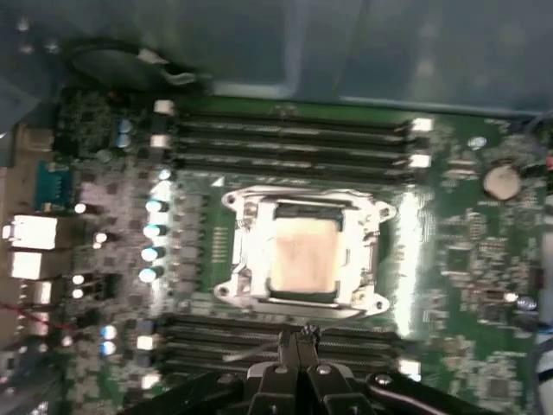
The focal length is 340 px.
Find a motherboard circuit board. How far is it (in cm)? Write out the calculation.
Position in the image: (452, 185)
Edge pixels: (74, 251), (540, 252)
Apparent size = sqrt((540 - 74)^2 + (252 - 251)^2) = 466 px
Real size: about 28.7 cm
Depth = focal length * real size / apparent size = 340 * 28.7 / 466 = 20.9 cm
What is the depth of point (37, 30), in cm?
14.8
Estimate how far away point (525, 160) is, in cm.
20.8
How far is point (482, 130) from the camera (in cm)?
20.9
